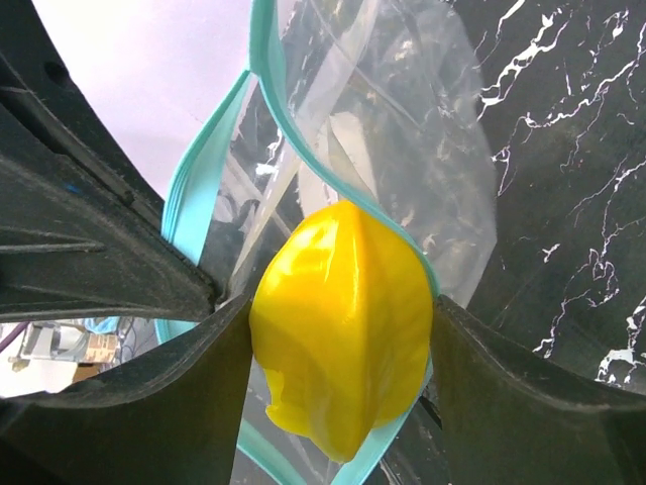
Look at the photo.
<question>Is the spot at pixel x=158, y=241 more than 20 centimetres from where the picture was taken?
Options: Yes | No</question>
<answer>No</answer>
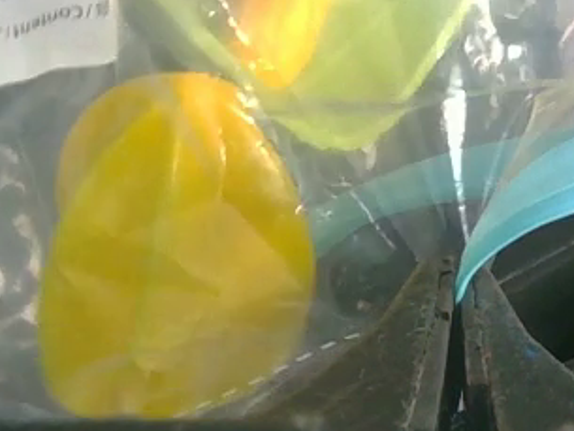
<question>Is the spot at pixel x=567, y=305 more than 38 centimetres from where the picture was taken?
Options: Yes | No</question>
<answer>No</answer>
